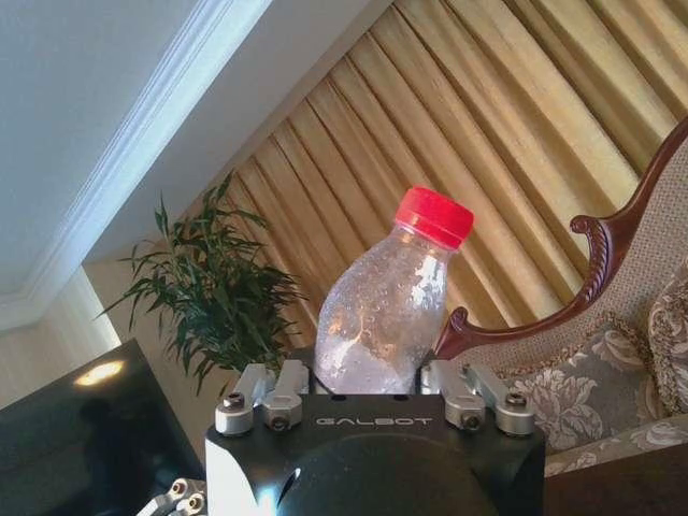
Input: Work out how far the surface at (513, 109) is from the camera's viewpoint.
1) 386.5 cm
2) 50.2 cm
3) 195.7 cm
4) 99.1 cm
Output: 3
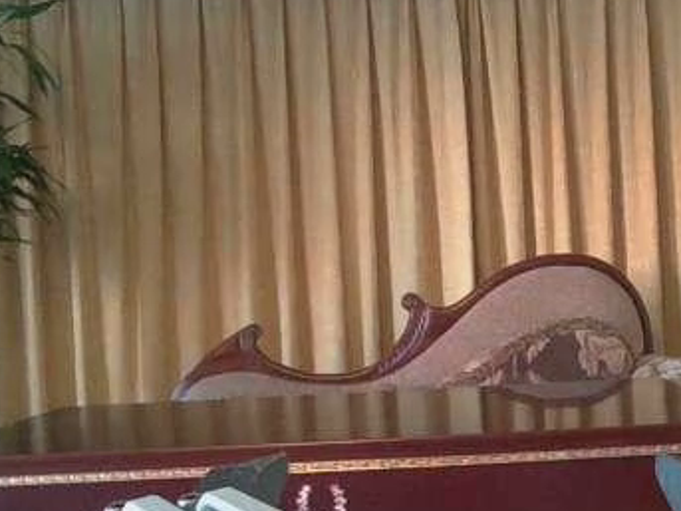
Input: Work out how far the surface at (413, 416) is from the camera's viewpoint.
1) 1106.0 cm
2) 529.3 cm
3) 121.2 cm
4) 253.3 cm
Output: 3
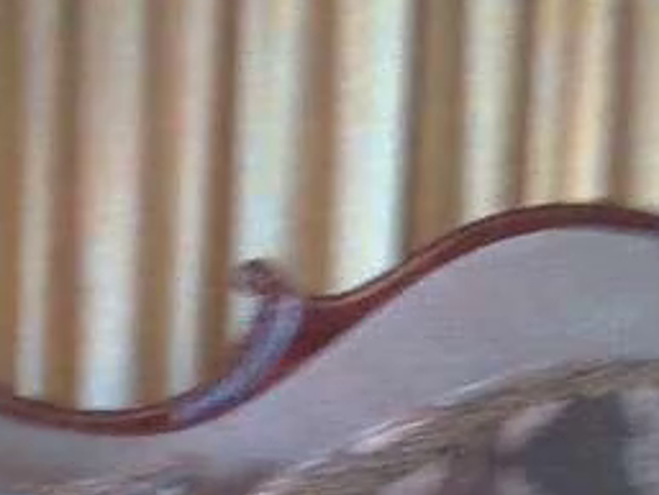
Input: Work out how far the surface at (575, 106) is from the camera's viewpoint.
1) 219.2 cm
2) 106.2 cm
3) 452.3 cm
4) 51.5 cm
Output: 1
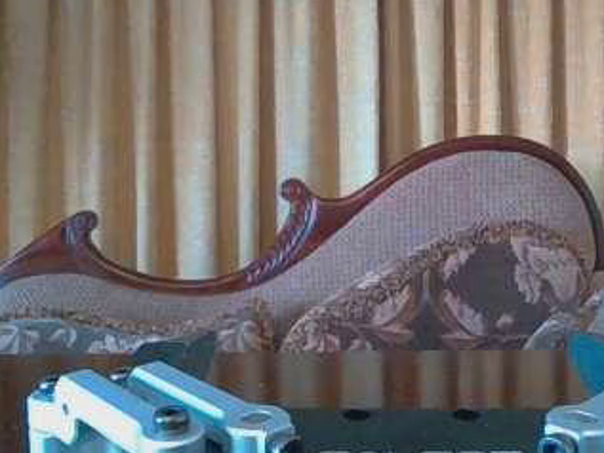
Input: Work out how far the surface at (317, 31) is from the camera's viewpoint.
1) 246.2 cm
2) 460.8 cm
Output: 1
